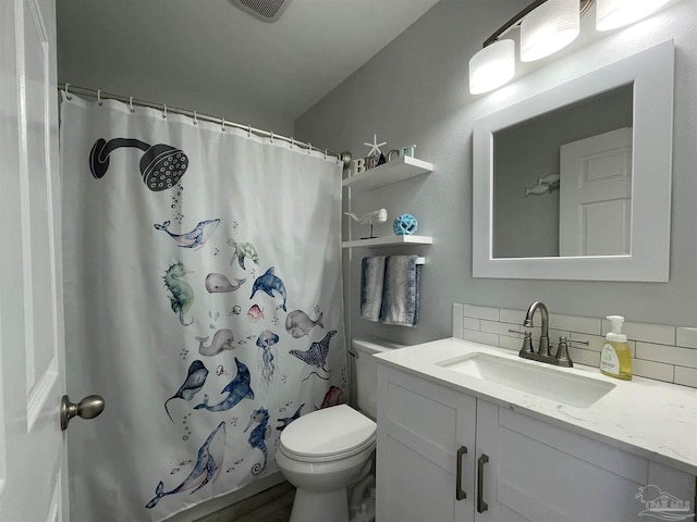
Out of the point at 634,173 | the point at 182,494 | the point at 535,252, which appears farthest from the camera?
the point at 182,494

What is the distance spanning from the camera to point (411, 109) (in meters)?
1.54

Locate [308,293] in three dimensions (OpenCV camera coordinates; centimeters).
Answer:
(-24, 19, 179)

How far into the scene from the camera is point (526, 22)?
3.18 ft

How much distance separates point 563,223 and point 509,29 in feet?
2.25

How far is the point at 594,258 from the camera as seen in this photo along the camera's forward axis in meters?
0.94

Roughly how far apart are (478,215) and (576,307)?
47 centimetres

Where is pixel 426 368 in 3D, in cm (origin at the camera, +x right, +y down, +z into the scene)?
(24, 33, 93)

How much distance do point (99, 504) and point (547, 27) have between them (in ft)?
7.78

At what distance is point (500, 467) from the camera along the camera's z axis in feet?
2.36

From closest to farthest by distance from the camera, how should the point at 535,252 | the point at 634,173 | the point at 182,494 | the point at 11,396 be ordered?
the point at 11,396
the point at 634,173
the point at 535,252
the point at 182,494

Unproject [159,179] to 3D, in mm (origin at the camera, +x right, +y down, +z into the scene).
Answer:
(-840, -361, 1344)

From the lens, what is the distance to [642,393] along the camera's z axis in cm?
75

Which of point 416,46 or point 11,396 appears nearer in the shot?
point 11,396

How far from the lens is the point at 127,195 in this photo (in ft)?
4.24

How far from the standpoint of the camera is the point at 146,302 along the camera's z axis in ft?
4.33

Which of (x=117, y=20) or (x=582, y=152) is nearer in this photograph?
(x=582, y=152)

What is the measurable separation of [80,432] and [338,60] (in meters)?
2.20

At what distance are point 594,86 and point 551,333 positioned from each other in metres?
0.80

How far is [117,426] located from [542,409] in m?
1.56

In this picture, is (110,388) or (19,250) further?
(110,388)

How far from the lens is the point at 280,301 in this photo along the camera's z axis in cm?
168

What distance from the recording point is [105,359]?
4.09ft
